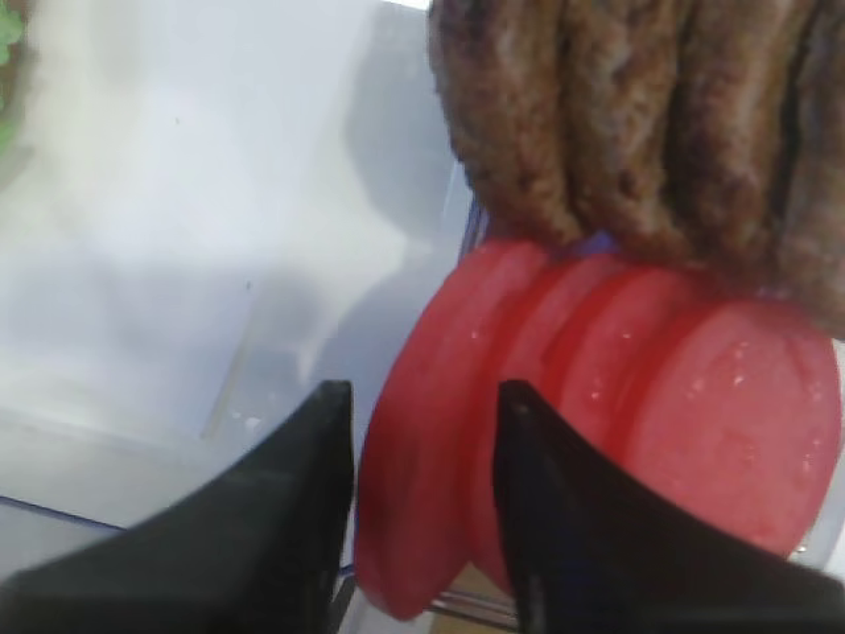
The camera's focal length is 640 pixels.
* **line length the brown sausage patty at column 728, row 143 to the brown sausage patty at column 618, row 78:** 2.3cm
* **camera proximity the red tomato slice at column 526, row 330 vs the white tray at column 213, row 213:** The red tomato slice
